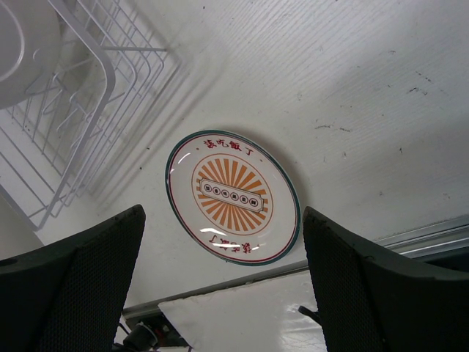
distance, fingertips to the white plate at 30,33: 35.6 centimeters
